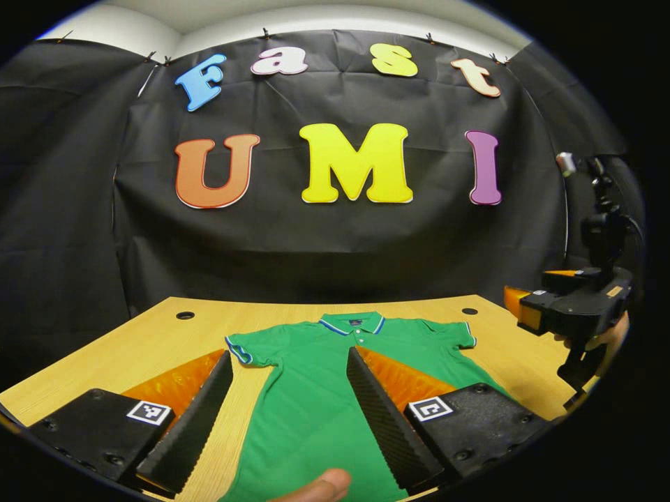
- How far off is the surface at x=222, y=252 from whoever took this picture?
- 25.3 in
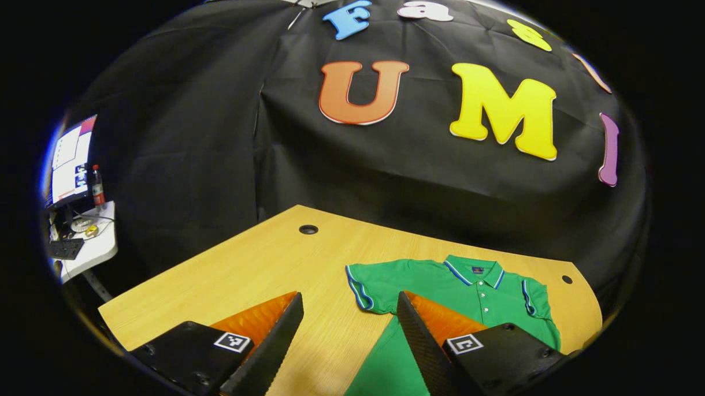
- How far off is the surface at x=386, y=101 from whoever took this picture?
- 19.6 in
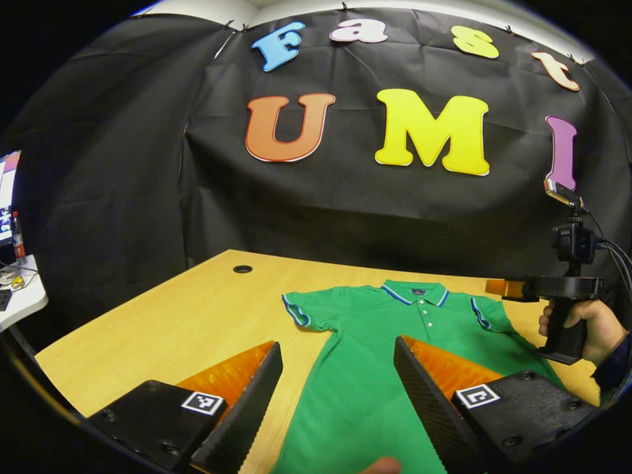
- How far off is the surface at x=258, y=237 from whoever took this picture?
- 28.9 in
